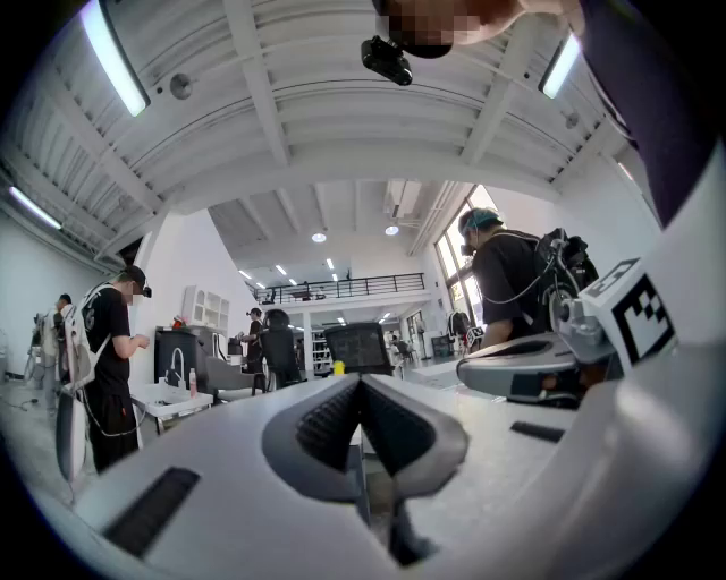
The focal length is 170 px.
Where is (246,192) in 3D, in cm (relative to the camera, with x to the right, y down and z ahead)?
(-113.2, -97.5, 136.6)

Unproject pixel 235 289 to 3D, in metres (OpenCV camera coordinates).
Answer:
(-2.829, -0.021, 3.338)

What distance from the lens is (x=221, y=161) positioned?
3.803 ft

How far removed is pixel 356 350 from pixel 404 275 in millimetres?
5769

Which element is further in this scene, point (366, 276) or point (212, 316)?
point (366, 276)

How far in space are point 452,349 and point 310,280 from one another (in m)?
5.84

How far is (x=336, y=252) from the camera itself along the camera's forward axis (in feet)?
21.95

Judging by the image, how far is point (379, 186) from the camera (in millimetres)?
5155

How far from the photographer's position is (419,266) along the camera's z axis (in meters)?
6.91

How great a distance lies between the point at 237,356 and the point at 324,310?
3770 mm

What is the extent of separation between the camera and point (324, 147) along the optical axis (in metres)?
1.32

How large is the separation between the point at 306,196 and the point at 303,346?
527.3cm

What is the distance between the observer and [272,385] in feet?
3.80

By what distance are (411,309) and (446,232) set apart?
10.442 feet

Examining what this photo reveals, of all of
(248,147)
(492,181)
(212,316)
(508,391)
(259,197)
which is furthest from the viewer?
(259,197)

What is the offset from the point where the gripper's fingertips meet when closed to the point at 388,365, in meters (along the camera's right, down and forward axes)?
(0.184, 0.481, 1.038)

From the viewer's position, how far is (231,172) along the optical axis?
1216 millimetres

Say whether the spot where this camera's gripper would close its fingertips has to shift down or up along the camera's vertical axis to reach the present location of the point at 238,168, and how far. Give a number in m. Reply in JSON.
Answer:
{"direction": "up", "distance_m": 1.228}

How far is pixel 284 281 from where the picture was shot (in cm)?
646.4

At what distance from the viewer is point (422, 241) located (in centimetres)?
633.2

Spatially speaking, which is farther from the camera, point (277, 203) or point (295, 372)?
point (277, 203)

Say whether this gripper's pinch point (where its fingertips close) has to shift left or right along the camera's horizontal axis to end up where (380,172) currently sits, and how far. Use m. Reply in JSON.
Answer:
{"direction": "right", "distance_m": 0.174}

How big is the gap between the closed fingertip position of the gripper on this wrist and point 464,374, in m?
0.09

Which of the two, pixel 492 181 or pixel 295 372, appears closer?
pixel 295 372

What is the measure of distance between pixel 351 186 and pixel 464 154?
14.989ft

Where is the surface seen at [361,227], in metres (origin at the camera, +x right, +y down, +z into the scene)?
(-0.009, -2.588, 6.728)

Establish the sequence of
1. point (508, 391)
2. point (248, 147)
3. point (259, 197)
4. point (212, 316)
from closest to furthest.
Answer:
point (508, 391) < point (248, 147) < point (212, 316) < point (259, 197)
